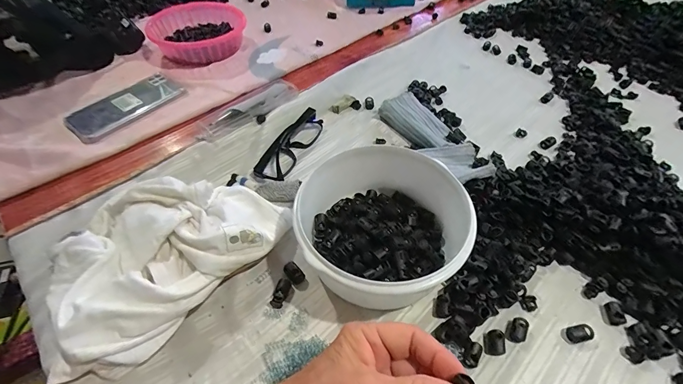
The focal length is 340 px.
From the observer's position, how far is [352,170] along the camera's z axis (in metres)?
0.371

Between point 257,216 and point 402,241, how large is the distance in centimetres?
15.5

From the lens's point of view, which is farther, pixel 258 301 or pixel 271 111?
pixel 271 111

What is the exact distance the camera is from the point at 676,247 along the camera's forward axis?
0.317m

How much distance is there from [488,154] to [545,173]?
0.073m

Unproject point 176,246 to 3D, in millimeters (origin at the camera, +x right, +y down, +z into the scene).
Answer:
(-156, 52, 322)

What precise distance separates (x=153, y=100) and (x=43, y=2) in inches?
11.24

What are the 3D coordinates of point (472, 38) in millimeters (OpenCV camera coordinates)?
(263, -308, 684)

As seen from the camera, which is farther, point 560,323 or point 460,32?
point 460,32

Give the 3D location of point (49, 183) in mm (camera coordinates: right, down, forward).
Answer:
(-386, -11, 451)

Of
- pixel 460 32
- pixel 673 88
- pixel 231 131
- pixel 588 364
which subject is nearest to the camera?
pixel 588 364

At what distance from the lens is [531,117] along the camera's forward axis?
513 mm

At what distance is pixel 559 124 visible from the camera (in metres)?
0.497

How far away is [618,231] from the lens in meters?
0.335

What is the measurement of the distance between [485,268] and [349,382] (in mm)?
181

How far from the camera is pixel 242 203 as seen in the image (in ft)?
1.242

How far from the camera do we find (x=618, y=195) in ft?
1.168

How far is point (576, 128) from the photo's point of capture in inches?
19.10

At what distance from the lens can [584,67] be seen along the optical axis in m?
0.585

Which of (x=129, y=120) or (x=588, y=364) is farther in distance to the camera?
(x=129, y=120)

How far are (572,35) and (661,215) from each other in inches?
17.89

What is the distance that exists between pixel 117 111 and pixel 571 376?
27.08 inches

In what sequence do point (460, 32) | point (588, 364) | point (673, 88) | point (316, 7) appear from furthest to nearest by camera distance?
point (316, 7) > point (460, 32) > point (673, 88) > point (588, 364)
